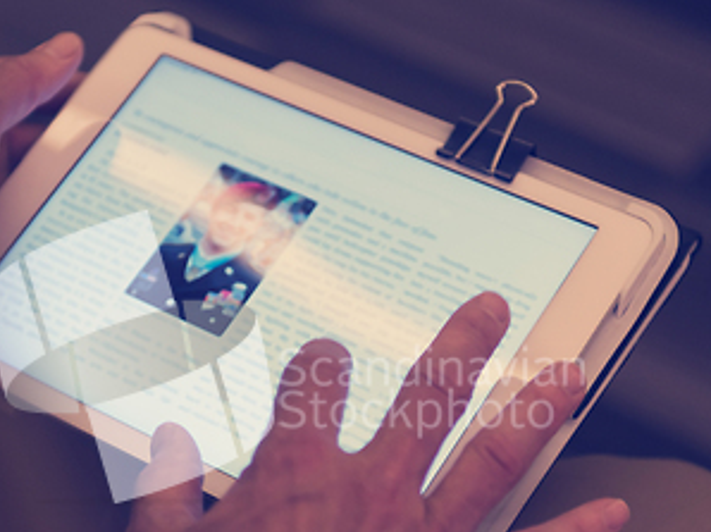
the tablet case near [492, 163] distance from lens: 13.0 inches
width of the black binder clip near [492, 139]: 1.3 inches
the tablet case near [492, 163] measured width: 7.4 inches
